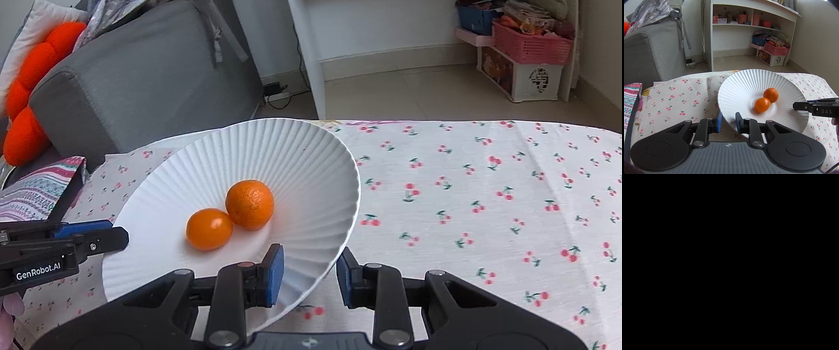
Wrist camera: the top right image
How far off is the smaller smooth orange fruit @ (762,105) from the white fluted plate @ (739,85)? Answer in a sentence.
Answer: In the real scene, the white fluted plate @ (739,85) and the smaller smooth orange fruit @ (762,105) are separated by 7.1 cm, point to point.
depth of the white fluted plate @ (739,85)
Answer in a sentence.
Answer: From the lens, the white fluted plate @ (739,85) is about 23.0 cm away.
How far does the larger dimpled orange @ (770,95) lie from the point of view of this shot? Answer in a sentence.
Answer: In this image, the depth of the larger dimpled orange @ (770,95) is roughly 20.9 cm.
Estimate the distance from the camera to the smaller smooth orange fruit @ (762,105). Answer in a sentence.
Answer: In this image, the depth of the smaller smooth orange fruit @ (762,105) is roughly 19.0 cm.
